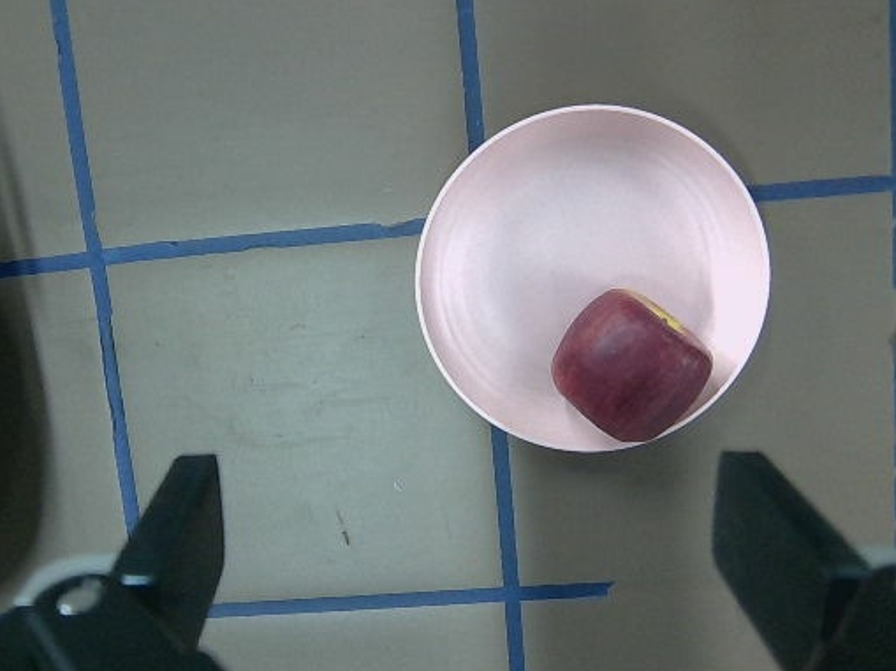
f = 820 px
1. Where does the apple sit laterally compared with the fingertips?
right 0.094 meters
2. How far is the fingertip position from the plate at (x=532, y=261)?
0.330 meters
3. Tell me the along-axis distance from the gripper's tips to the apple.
0.249 meters
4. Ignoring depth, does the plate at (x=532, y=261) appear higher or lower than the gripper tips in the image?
higher
